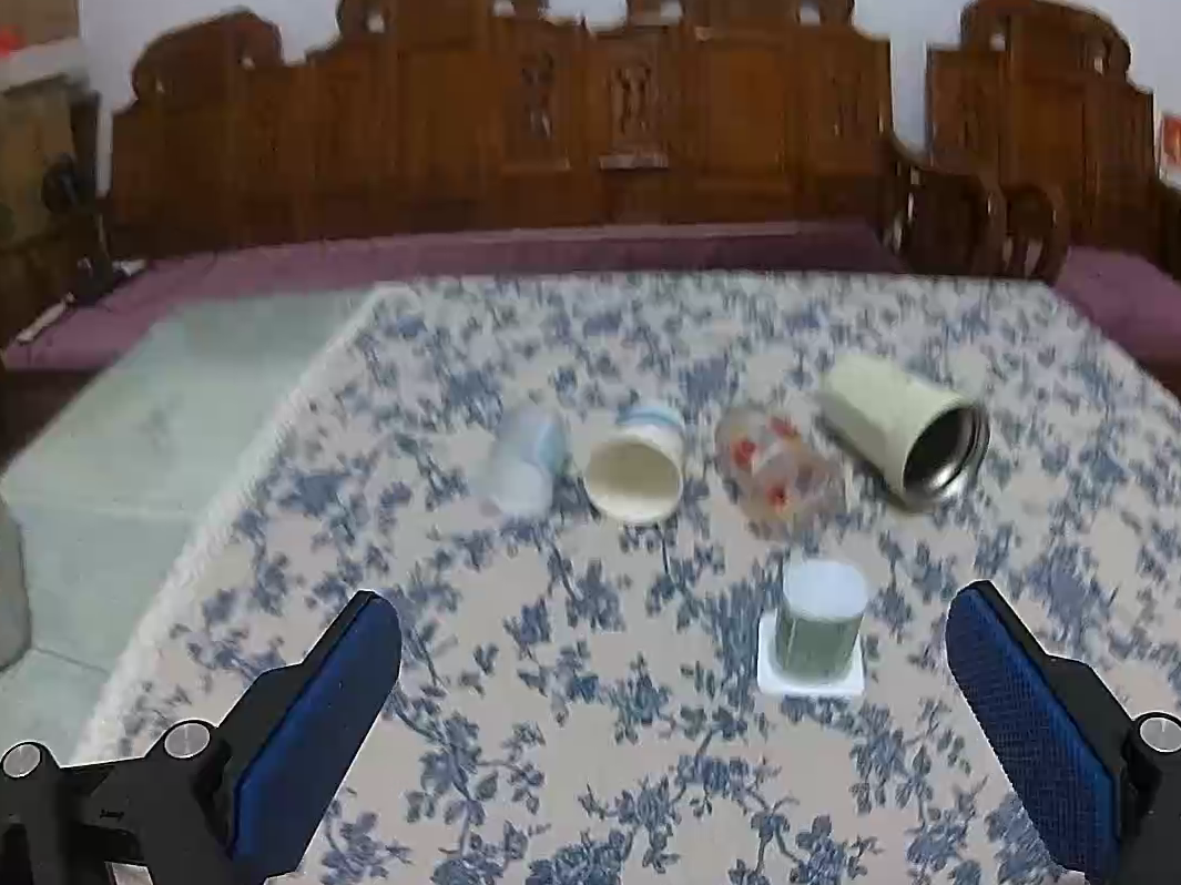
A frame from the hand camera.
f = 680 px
Sweeping a sheet leftward across the whole view, which ends up covered last: the cream-sided steel-lined tumbler located at [906, 443] or the pale blue-and-white paper cup located at [526, 463]?
A: the pale blue-and-white paper cup
B: the cream-sided steel-lined tumbler
A
If a curtain were drawn across the photo starting from the left edge, would the cream-sided steel-lined tumbler located at [906, 443] be hidden before the centre is?
A: no
B: yes
A
If you stood in front of the camera looking at it, would the square white coaster located at [784, 685] be on your left?
A: yes
B: no
A
Which way must the camera pan, right or left, for the square white coaster located at [784, 685] to arrive at the middle of the frame?
A: left
B: right
B
